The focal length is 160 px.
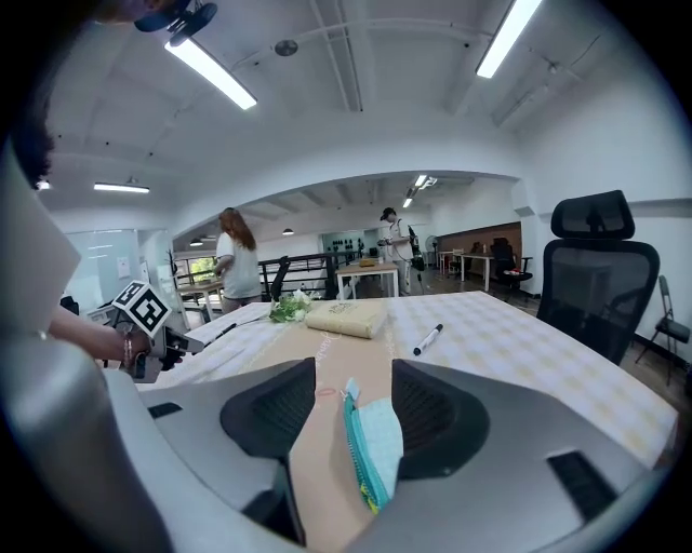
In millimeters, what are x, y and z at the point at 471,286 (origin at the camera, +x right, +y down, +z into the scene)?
(2937, 154, 3378)

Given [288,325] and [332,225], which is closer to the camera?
[288,325]

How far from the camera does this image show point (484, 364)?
237 mm

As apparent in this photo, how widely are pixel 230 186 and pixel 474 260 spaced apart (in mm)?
6455

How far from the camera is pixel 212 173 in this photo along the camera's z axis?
2705 millimetres

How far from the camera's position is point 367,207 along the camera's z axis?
5.11 metres

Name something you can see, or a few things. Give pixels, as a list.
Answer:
- pouch [372,442]

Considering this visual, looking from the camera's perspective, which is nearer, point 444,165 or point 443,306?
point 443,306

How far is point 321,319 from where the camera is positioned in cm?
48.2

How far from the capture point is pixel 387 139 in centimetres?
221.6

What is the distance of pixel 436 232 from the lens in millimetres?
5179

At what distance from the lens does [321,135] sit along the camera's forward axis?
233.9 centimetres

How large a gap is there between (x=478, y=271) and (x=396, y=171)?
11.848 ft

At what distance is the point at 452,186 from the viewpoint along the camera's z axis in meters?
4.39

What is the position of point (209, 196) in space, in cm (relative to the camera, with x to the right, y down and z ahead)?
(-328.8, -198.2, 286.5)

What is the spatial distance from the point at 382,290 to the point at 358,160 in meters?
2.89

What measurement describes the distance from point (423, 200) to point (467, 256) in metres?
2.56

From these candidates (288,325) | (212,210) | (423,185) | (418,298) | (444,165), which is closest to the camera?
(288,325)
